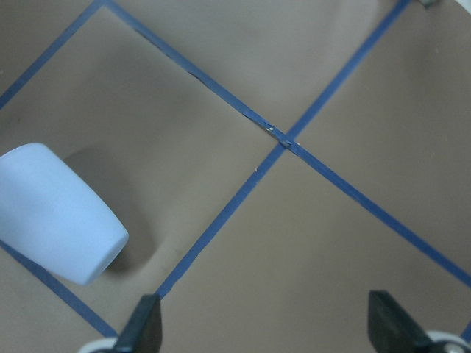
Measured along the approach axis, the fingertips are short of the cup at (56, 222) by ten centimetres.
Lining the jaws up with the cup at (56, 222) requires a translation of fifteen centimetres left and one centimetre up.
